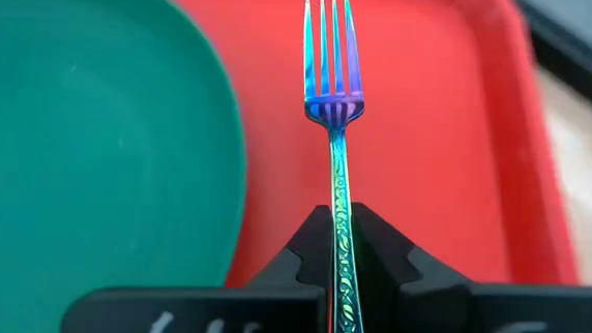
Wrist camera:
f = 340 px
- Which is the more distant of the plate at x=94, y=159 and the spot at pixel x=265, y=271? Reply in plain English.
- It would be the plate at x=94, y=159.
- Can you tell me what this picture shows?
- A shiny rainbow-coloured fork is held in a black gripper above a red tray, with a round green dish on the left.
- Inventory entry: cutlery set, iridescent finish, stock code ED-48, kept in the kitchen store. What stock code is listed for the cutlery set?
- ED-48
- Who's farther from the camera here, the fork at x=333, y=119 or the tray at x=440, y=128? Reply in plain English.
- The tray.
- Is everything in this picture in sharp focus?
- No, the fork looks fairly sharp, but the surfaces behind it are blurry.
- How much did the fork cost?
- Can't tell from the photo.
